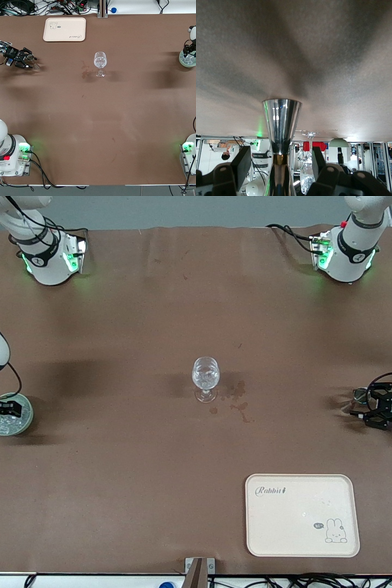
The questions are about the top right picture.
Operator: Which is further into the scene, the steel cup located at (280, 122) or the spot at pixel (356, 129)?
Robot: I'd go with the spot at pixel (356, 129).
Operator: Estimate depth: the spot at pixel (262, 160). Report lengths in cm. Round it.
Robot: Around 114 centimeters.
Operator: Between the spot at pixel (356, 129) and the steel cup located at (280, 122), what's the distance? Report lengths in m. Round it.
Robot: Close to 0.32 meters.
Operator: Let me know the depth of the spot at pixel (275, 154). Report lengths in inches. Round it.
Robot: The camera is 6 inches from the spot at pixel (275, 154).
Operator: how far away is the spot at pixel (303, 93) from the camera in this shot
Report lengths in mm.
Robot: Roughly 123 millimeters from the viewpoint.
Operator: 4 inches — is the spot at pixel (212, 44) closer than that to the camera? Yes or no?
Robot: yes
